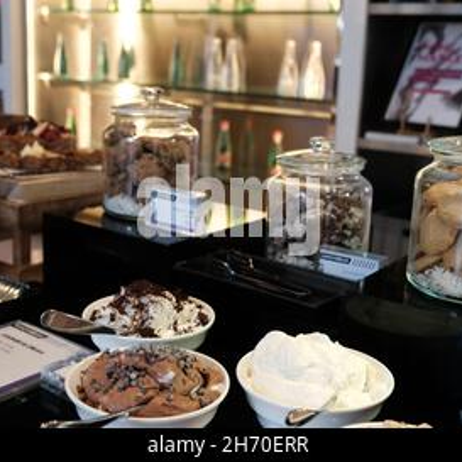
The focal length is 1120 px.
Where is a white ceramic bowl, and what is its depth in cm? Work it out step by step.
Position in the image: (146, 422)
Edges: (65, 391), (219, 407)
Size in the image = sqrt((219 - 65)^2 + (407 - 391)^2) = 155 px
Real size: about 14.7 cm
Depth = focal length * real size / size in the image = 1120 * 14.7 / 155 = 106.2 cm
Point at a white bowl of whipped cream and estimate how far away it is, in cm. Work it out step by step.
Position in the image: (313, 381)
Edges: (237, 371), (391, 391)
Size in the image = sqrt((391 - 237)^2 + (391 - 371)^2) = 155 px
Real size: about 15.2 cm
Depth = focal length * real size / size in the image = 1120 * 15.2 / 155 = 109.8 cm
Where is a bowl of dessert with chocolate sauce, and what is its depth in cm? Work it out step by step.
Position in the image: (149, 388)
Edges: (65, 385), (229, 388)
Size in the image = sqrt((229 - 65)^2 + (388 - 385)^2) = 164 px
Real size: about 16.0 cm
Depth = focal length * real size / size in the image = 1120 * 16.0 / 164 = 109.3 cm
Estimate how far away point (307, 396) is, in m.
1.068
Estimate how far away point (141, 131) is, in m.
1.571
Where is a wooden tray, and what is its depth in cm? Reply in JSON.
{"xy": [14, 181], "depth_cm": 188.6}
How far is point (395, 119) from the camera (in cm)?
226.8
